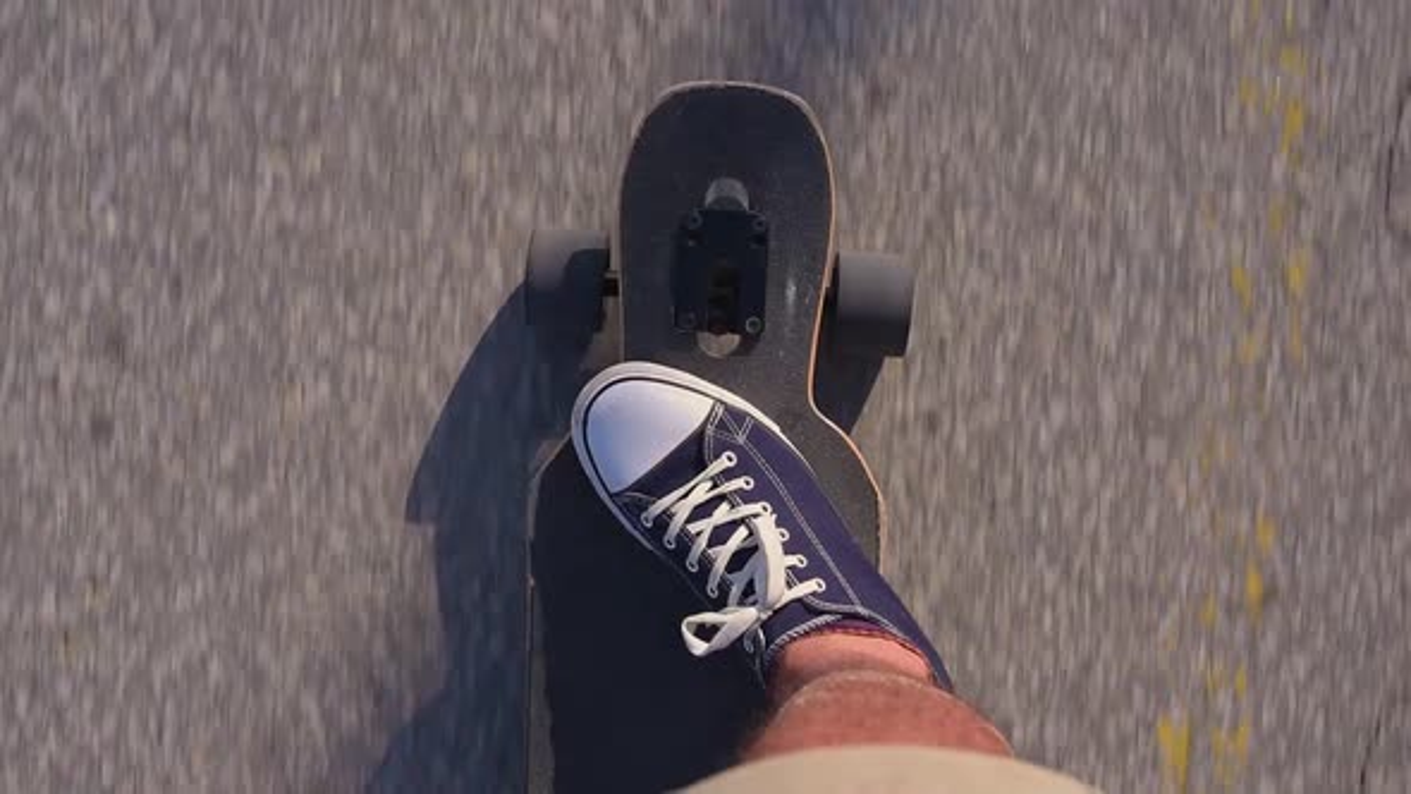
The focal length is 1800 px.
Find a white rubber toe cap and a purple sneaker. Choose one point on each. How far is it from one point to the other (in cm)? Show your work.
White rubber toe cap: at (634, 424), depth ≈ 110.2 cm
Purple sneaker: at (730, 515), depth ≈ 110.0 cm
Difference in the image plane ≈ 8.1 cm
Depth difference = 110.2 - 110.0 = 0.2 cm
Distance = sqrt(difference in the image plane^2 + depth difference^2) = sqrt(8.1^2 + 0.2^2) = 8.1 cm
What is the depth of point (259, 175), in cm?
117.0
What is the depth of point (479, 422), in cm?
116.0
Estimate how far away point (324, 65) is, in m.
1.174
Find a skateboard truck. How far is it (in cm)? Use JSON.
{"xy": [721, 266], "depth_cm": 109.7}
